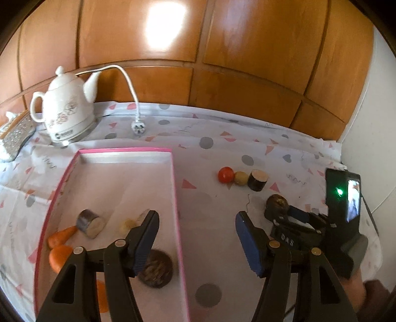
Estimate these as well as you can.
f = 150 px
<question>Please report the distance between the lens and the cut stub at (90,222). (in centimetres) Round it. Tell me briefly.</question>
<answer>Close to 14 cm.</answer>
<question>what depth is point (260,295) at
(in centimetres) Round it. Tell me briefly.</question>
<answer>Depth: 13 cm.</answer>
<question>How much distance lies between point (135,284) and the cut stub at (90,222), point to point, in centimetres? Round it. Answer in a sentence.</question>
<answer>It comes to 9 cm.</answer>
<question>Depth comparison between point (171,110) and point (288,238): which is farther? Answer in a sentence.</question>
<answer>I think point (171,110).</answer>
<question>Which object has the greater depth, point (96,236) or point (116,128)? Tell me briefly.</question>
<answer>Looks like point (116,128).</answer>
<question>Give me the depth of point (158,300). (in centimetres) Round it. Answer in a sentence.</question>
<answer>I'd estimate 12 cm.</answer>
